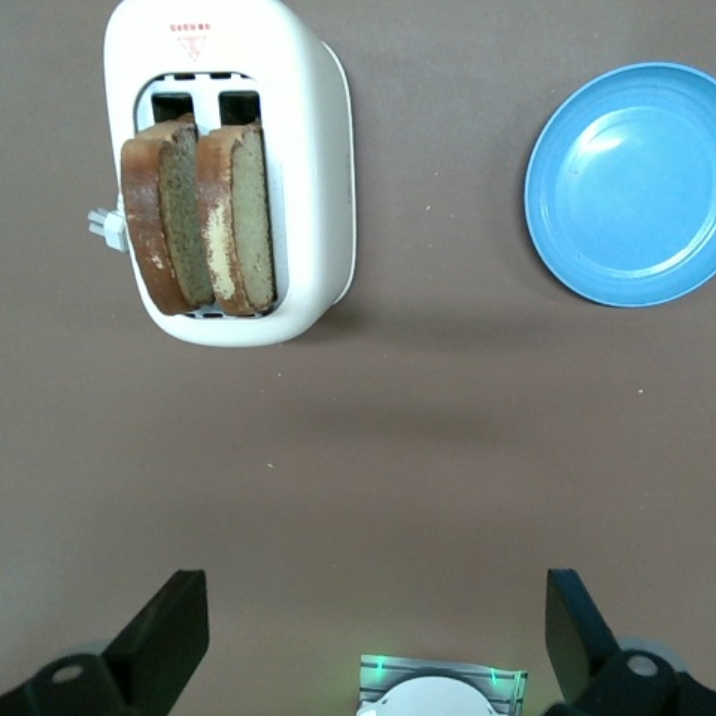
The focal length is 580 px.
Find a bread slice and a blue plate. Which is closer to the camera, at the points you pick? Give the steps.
Bread slice: pixel (160, 155), depth ≈ 30.2 cm
Blue plate: pixel (643, 175), depth ≈ 49.6 cm
Comparison: 30.2 < 49.6
Closer: bread slice
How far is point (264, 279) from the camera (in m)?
0.365
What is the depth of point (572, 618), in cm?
12.3
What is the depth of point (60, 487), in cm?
61.6
